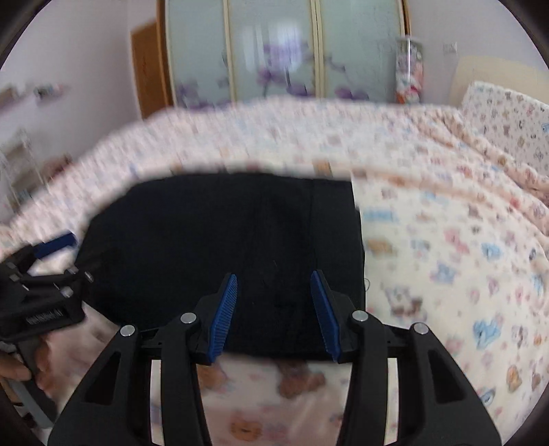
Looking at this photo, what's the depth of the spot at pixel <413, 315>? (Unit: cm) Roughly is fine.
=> Approx. 14 cm.
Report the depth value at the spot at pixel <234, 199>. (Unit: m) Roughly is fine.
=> Approx. 0.21 m.
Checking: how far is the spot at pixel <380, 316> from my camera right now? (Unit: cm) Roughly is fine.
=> Approx. 14 cm.
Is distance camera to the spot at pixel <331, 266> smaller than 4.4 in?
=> No.
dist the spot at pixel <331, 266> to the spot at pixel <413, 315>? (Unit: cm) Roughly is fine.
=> Approx. 9 cm.
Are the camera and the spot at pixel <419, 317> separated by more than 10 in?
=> No.
